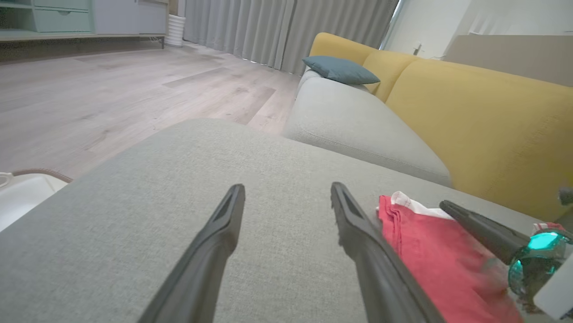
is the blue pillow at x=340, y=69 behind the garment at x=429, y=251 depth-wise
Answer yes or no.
yes
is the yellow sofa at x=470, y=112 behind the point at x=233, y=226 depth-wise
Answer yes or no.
yes
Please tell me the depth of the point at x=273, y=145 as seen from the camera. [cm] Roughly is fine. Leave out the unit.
44
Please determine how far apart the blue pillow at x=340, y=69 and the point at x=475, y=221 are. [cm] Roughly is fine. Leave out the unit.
160
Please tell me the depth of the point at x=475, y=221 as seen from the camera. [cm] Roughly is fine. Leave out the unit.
22
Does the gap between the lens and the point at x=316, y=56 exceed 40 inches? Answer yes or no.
yes
